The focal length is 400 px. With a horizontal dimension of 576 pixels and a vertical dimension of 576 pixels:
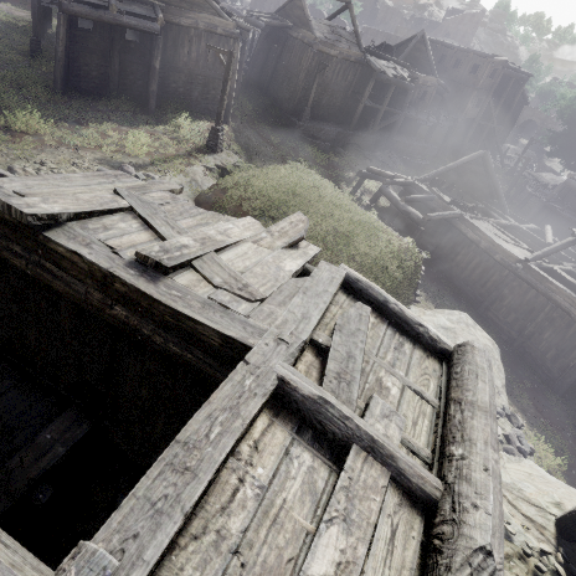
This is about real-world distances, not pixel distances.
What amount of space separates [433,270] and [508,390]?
8.46 metres

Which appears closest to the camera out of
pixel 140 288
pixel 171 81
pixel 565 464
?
pixel 140 288

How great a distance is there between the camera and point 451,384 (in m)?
4.88

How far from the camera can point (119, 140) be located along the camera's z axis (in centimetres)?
1761

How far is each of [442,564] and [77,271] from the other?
442 centimetres

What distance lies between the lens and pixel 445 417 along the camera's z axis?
14.8ft

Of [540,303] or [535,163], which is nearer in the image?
[540,303]

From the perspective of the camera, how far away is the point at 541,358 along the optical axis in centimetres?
1980

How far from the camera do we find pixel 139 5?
64.3ft

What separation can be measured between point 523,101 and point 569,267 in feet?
109

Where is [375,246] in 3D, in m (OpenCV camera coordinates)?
(3.67, -1.82, 16.96)

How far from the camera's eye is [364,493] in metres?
3.44

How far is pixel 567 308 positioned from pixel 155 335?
20.4 meters

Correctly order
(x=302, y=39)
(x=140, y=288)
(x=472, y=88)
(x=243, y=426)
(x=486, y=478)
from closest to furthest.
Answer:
(x=243, y=426) < (x=486, y=478) < (x=140, y=288) < (x=302, y=39) < (x=472, y=88)

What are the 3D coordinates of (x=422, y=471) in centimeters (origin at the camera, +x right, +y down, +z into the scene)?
(120, 163, 377)

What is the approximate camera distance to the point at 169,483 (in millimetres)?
2769

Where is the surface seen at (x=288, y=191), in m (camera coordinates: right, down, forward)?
(-0.01, -4.32, 17.40)

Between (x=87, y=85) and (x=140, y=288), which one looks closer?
(x=140, y=288)

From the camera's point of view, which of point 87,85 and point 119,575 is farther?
point 87,85

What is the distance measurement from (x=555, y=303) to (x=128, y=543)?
71.1ft

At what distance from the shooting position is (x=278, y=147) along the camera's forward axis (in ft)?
97.3

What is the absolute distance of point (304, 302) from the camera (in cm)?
476

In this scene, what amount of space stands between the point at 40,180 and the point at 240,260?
10.4ft
